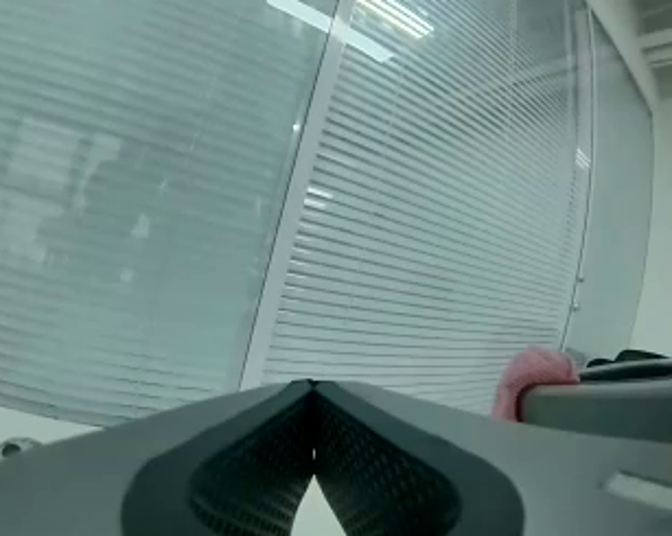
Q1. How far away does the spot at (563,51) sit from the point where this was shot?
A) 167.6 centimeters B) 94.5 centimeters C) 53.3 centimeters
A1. B

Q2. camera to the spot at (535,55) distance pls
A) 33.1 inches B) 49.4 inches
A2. A

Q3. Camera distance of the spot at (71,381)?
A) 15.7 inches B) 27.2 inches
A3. A

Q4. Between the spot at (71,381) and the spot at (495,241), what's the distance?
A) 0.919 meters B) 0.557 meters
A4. A

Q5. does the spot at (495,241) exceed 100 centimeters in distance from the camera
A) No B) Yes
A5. A

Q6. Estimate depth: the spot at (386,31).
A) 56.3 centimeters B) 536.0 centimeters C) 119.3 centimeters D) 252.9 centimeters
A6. A

